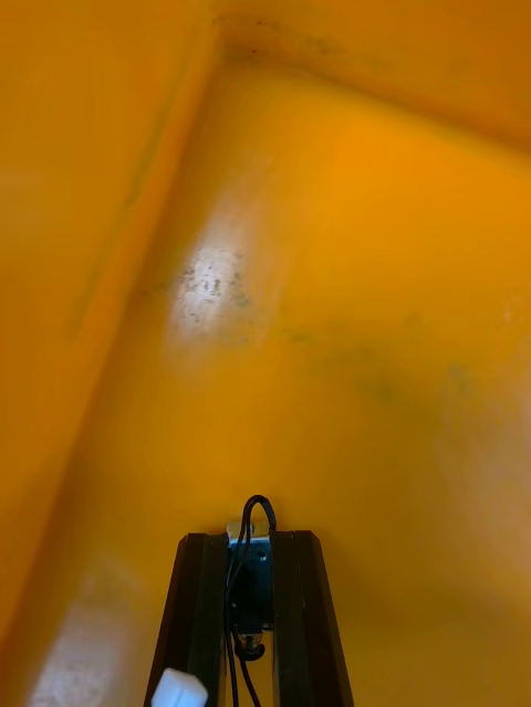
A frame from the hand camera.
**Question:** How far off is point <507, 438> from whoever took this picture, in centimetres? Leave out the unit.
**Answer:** 10.4

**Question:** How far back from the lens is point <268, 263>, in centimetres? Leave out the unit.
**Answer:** 10.7

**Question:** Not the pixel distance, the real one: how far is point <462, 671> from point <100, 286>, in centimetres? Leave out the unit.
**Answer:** 12.4

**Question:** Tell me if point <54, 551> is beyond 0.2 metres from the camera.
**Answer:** no

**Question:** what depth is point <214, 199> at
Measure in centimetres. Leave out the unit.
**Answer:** 10.8

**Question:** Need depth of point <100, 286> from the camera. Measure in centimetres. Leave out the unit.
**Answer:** 9.6

